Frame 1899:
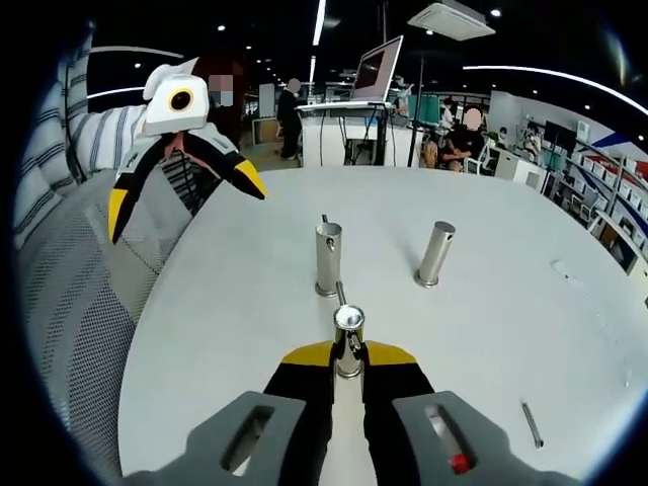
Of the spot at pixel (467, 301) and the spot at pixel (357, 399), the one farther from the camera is the spot at pixel (467, 301).
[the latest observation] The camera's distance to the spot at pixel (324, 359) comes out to 88 mm.
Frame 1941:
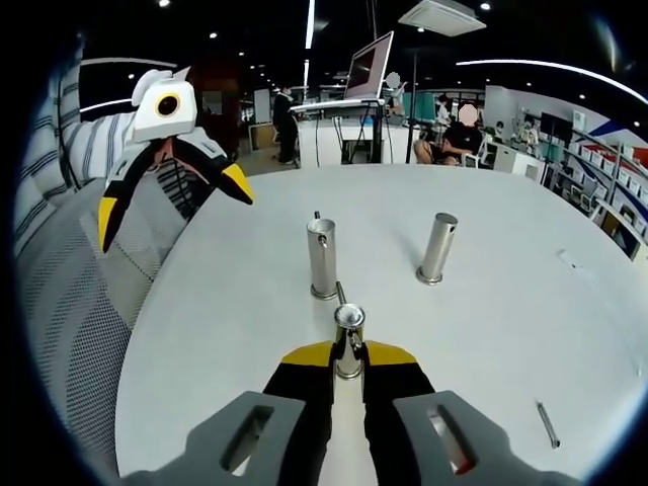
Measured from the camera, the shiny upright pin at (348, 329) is 90 mm away.
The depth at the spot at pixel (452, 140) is 1840 mm.
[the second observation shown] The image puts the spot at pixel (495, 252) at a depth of 221 mm.
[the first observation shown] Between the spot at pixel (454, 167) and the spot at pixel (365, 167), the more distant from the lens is the spot at pixel (454, 167).
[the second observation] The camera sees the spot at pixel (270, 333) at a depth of 147 mm.
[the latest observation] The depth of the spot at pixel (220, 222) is 292 mm.
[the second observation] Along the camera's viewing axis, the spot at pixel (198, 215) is 319 mm out.
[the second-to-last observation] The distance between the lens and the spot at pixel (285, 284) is 199 mm.
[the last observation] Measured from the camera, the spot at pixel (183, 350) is 124 mm away.
